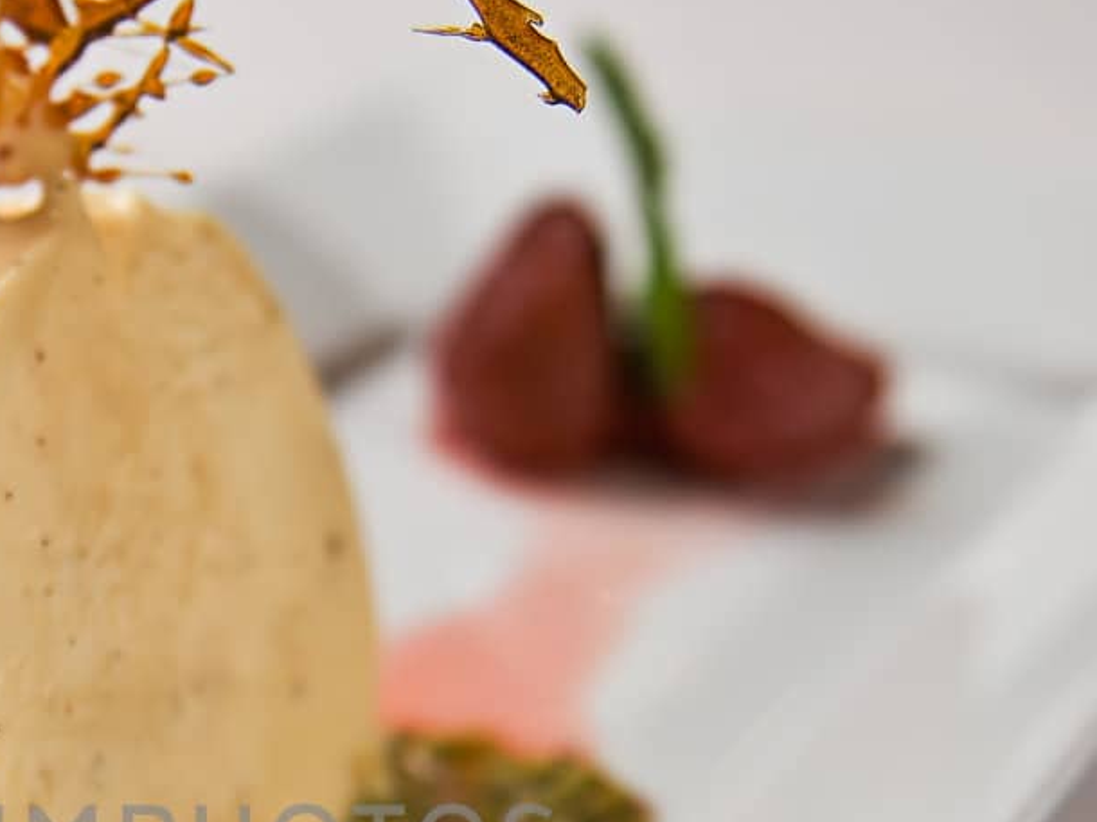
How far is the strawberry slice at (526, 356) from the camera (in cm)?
39.6
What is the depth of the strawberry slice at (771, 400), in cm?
39.1
